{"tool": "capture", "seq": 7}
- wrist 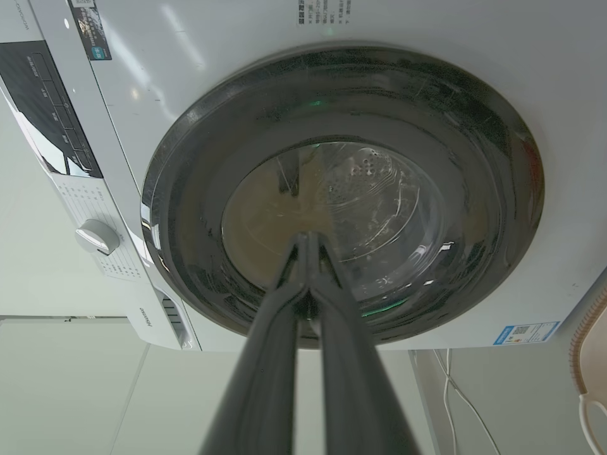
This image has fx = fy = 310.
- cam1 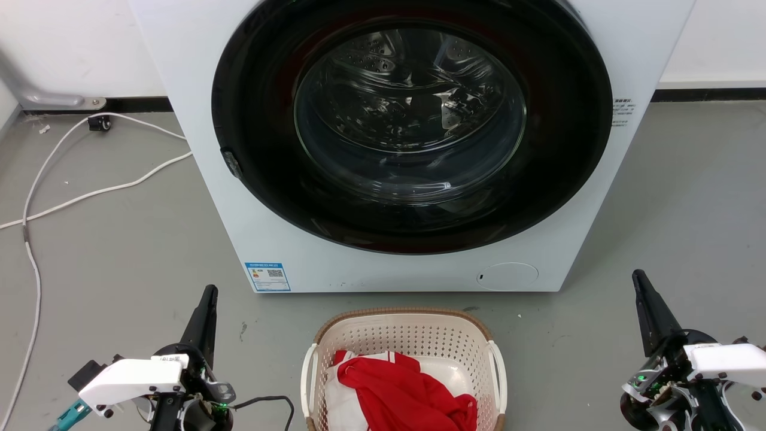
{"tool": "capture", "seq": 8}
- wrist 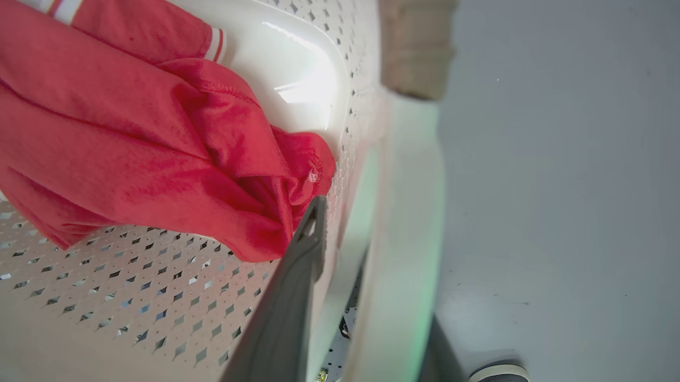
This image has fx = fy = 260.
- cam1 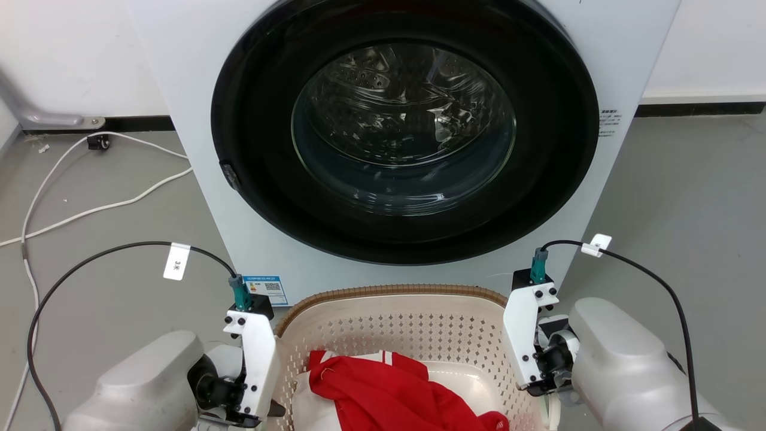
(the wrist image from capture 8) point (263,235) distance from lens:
19 cm
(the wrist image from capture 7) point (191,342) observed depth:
61 cm
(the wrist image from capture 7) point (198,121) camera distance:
30 cm
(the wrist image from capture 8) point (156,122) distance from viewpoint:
16 cm
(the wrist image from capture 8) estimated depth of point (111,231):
19 cm
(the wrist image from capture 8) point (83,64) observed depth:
14 cm
